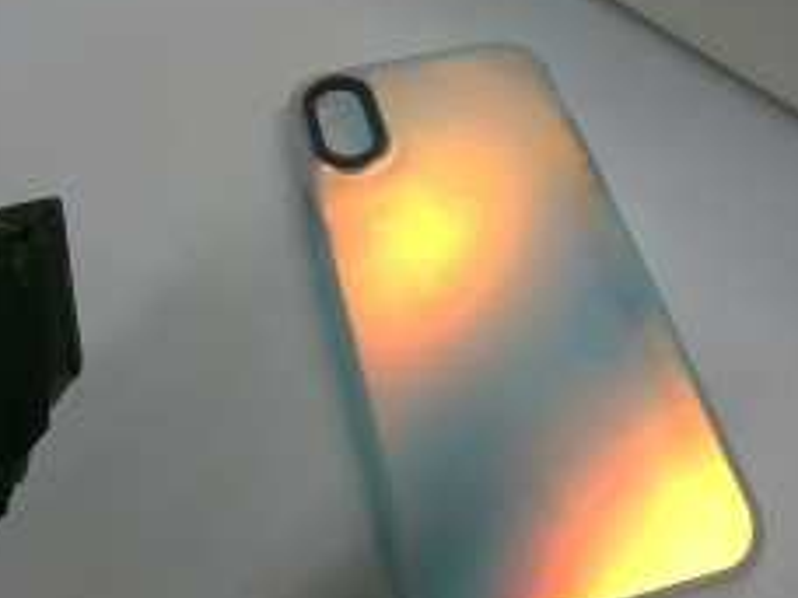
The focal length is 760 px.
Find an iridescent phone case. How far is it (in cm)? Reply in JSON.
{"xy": [561, 494], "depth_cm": 16.2}
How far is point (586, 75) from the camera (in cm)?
23.0
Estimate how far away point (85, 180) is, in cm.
20.2
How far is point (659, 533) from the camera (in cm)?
15.8
